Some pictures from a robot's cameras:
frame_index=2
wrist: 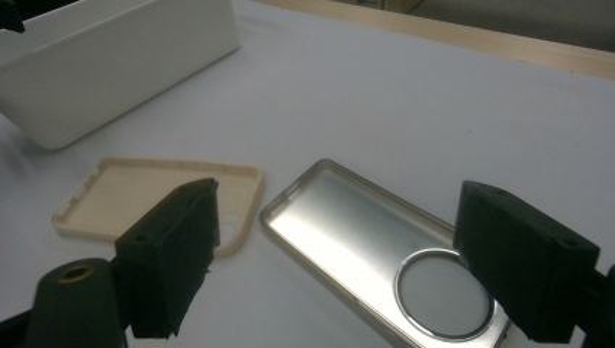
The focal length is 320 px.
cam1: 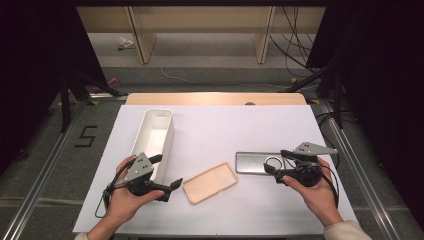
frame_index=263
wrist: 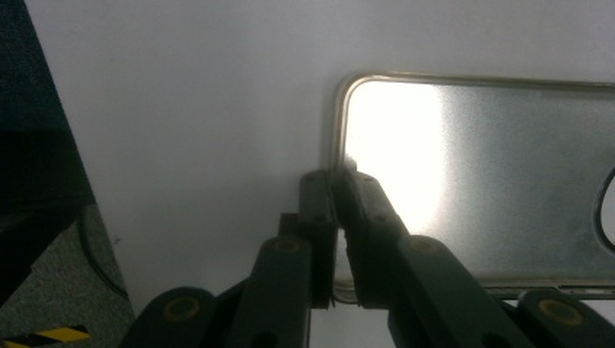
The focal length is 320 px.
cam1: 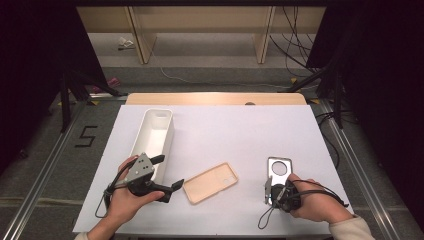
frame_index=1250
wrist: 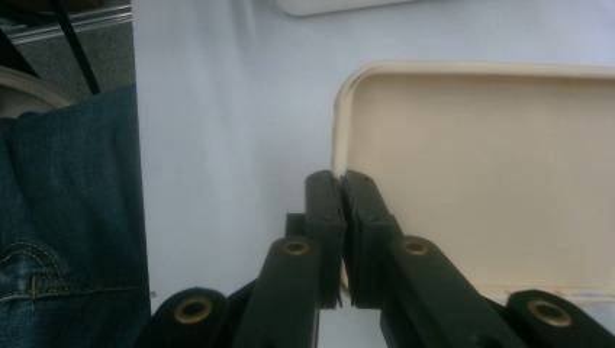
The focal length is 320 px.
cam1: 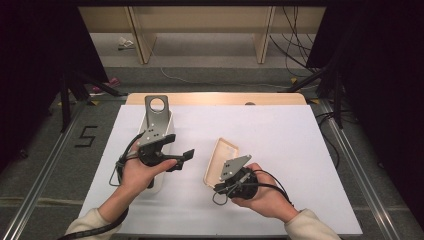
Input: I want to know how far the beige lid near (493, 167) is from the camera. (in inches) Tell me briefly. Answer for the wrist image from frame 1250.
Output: The beige lid near (493, 167) sits about 5.0 inches away.
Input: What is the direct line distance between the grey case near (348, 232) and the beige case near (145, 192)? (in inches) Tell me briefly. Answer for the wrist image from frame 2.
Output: Somewhere around 6.9 inches.
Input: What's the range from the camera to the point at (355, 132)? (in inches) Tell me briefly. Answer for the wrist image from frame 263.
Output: Its depth is about 4.1 inches.
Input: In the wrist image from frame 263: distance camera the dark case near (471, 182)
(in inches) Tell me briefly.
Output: Estimated at 4.4 inches.
